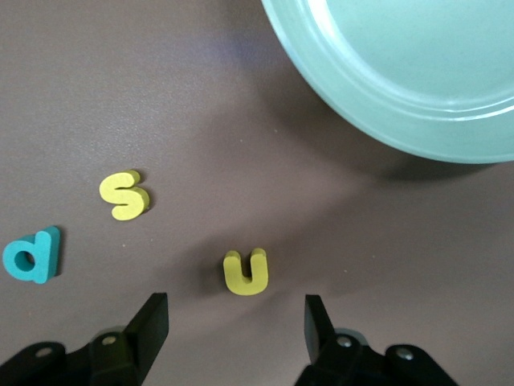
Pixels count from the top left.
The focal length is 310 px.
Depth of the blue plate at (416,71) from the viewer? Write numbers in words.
Fourteen centimetres
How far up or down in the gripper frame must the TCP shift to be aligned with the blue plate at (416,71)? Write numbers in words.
Twelve centimetres up
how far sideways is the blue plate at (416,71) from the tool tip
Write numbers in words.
Eight centimetres right
